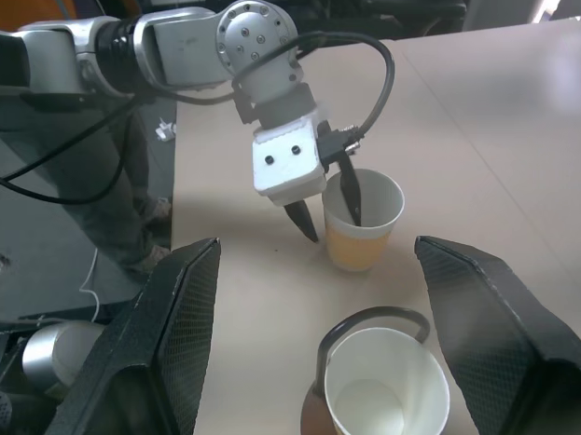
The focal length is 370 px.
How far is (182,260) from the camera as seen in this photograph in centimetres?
8.1

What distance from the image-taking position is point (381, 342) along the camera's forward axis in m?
0.252

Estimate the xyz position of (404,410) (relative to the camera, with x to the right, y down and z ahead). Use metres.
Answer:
(0.090, 0.152, 0.290)

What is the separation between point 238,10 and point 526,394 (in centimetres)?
26.8

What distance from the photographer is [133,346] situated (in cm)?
6.0

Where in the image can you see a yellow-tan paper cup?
(366,224)

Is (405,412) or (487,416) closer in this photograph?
(487,416)

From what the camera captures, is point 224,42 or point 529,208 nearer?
point 224,42

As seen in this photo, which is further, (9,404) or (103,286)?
(103,286)

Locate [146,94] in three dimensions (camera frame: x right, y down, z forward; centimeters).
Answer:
(-12.6, -10.8, 31.7)

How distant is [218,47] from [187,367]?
0.249 m

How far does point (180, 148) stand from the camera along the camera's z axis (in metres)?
0.515

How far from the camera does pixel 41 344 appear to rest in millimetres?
370

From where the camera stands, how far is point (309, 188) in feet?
0.831

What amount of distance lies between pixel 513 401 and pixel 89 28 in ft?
1.131

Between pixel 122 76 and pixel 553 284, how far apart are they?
44.4 cm

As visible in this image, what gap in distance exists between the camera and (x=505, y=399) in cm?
6.7

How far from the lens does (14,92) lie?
28.7cm
